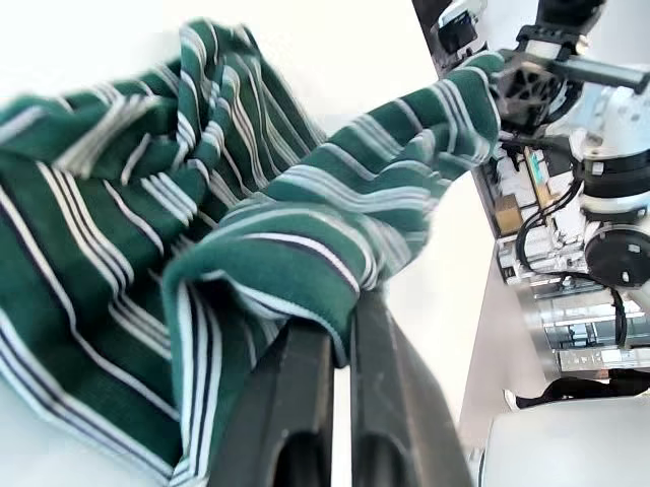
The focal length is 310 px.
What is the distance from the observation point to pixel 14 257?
10.9 centimetres

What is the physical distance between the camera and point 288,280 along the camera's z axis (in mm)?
70

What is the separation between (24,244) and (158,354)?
63mm

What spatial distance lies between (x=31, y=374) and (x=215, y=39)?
19.8cm

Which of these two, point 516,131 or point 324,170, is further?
point 516,131

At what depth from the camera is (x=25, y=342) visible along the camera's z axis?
107 millimetres

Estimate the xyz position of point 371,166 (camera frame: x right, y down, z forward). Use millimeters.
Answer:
(16, -40, 126)

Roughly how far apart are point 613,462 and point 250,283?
1.121ft

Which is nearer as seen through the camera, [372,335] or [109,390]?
[372,335]

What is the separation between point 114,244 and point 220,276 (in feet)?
0.24

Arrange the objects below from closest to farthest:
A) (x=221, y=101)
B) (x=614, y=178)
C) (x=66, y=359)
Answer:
(x=66, y=359) < (x=221, y=101) < (x=614, y=178)

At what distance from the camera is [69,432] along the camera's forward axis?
0.369 ft

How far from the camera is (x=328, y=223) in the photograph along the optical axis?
8.4 cm

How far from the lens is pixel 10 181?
112mm

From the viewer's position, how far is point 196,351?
0.08 m

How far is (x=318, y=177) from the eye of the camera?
0.12 m

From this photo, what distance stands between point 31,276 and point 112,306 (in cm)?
2.9

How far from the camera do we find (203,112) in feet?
0.56

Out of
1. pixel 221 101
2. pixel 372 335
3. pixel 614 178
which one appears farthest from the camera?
pixel 614 178

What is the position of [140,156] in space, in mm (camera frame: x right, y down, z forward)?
(-83, -47, 134)

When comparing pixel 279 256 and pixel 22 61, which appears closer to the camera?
pixel 279 256

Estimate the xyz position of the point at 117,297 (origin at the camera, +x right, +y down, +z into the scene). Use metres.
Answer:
(-0.083, 0.013, 0.119)

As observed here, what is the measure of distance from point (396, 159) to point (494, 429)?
0.32 metres
